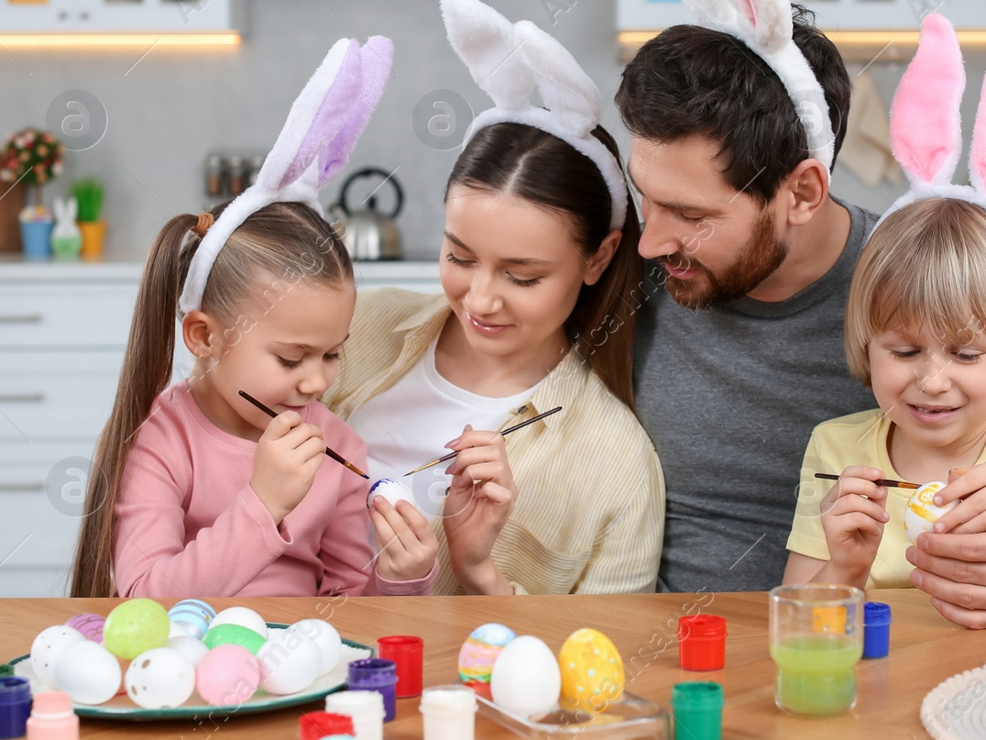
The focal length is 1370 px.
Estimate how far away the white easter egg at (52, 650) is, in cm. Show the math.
Edge pixels: (75, 629), (40, 680)
Actual span ≈ 4.8 cm
Apparent span = √((75 - 40)² + (680 - 629)²) = 62 px
Distance from the camera = focal length × actual span / apparent span = 1370 × 4.8 / 62 = 106.1 cm
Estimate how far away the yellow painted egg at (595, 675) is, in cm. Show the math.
Edge pixels: (591, 628), (591, 712)
Actual span ≈ 6.2 cm
Apparent span = 712 - 628 = 84 px
Distance from the camera = focal length × actual span / apparent span = 1370 × 6.2 / 84 = 101.1 cm
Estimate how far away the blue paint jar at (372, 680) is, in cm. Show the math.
Edge pixels: (384, 658), (384, 720)
Actual span ≈ 4.6 cm
Apparent span = 720 - 658 = 62 px
Distance from the camera = focal length × actual span / apparent span = 1370 × 4.6 / 62 = 101.6 cm
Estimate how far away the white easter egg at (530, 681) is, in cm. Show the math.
Edge pixels: (525, 635), (525, 717)
Actual span ≈ 6.0 cm
Apparent span = 717 - 635 = 82 px
Distance from the camera = focal length × actual span / apparent span = 1370 × 6.0 / 82 = 100.2 cm
